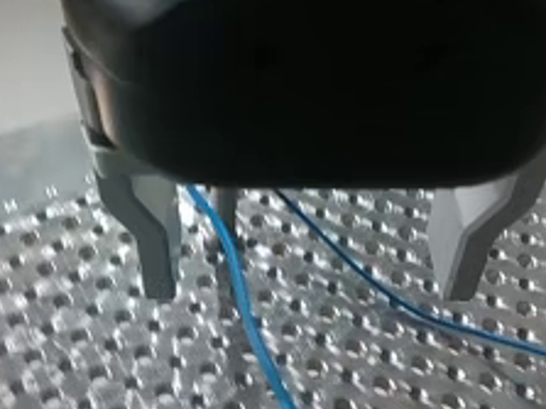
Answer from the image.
Range to the spot at (91, 246)?
(A) 3.1 inches
(B) 13.5 inches
(C) 8.3 inches
(D) 5.1 inches
-> (B)
Relative to the camera, is the spot at (45, 28) nearer than the spot at (86, 204)?
(A) No
(B) Yes
-> (A)
Need the camera-distance difference: the spot at (23, 82) minus the spot at (192, 253).
(A) 3.2 inches
(B) 1.8 inches
-> (A)
how far between the spot at (192, 253) and the spot at (45, 28)
(A) 8.0 inches
(B) 5.3 inches
(C) 12.1 inches
-> (A)
Could you estimate how far the spot at (20, 155) is from the camera?
(A) 7.9 inches
(B) 27.8 inches
(C) 14.8 inches
-> (C)
How far from the camera would you say the spot at (50, 162) is?
(A) 10.4 inches
(B) 14.7 inches
-> (B)
